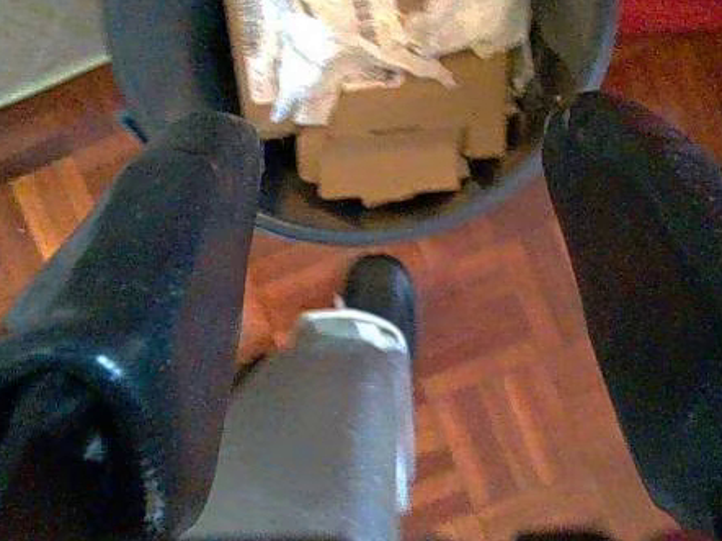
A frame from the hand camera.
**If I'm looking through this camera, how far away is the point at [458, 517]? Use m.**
0.662 metres

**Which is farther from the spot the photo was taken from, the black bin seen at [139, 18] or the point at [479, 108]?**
the point at [479, 108]

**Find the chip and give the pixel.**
chip not found

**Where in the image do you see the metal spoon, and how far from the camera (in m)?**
not visible

